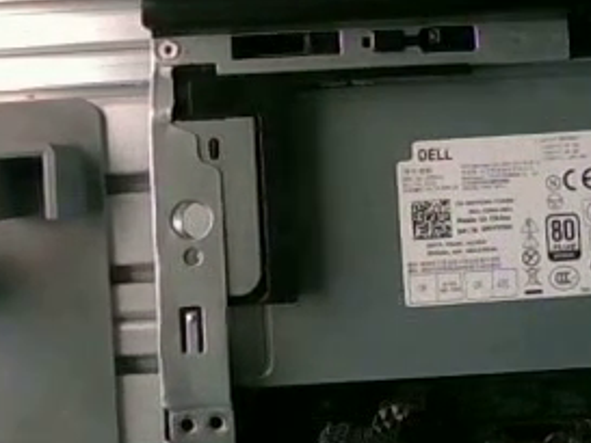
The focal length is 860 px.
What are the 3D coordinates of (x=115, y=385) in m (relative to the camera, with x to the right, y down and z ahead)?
(-0.078, 0.071, 0.383)

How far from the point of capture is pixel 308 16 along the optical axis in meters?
0.21

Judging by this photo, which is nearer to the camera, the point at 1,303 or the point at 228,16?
the point at 228,16

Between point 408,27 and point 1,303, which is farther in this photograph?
point 1,303

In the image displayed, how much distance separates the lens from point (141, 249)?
38.1 cm

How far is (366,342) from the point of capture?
8.83 inches

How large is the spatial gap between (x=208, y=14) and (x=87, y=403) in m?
0.23

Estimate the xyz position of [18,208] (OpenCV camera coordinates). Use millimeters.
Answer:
(-114, -6, 358)

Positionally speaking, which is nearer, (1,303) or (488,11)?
(488,11)

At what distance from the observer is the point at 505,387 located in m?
0.37

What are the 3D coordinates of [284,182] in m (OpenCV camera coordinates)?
(-0.003, -0.010, 0.216)

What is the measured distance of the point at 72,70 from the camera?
37.5cm

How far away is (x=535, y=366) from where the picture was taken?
22.5 cm

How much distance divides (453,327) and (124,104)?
0.21 m

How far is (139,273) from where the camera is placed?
382 mm

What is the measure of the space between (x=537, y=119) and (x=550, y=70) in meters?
0.01

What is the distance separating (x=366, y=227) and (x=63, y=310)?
19.9cm

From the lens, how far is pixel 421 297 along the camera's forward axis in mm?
223

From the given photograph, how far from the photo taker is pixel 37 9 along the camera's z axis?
0.37 metres

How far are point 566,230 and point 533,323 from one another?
0.03 metres
